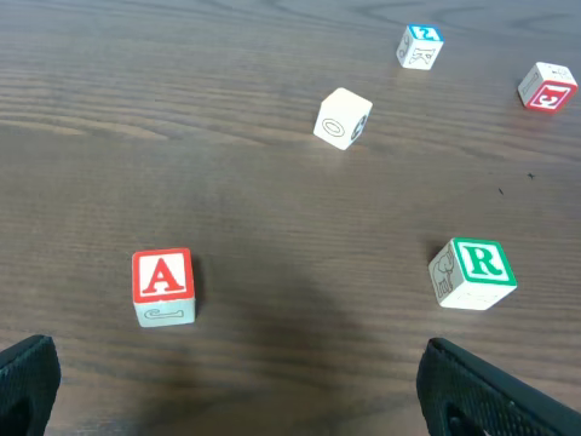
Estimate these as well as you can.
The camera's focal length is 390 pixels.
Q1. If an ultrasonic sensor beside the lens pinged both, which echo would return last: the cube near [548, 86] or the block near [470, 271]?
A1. The cube

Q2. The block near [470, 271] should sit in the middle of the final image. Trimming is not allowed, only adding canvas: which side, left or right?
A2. Right

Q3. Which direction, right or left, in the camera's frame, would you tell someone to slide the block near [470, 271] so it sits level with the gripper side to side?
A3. Left

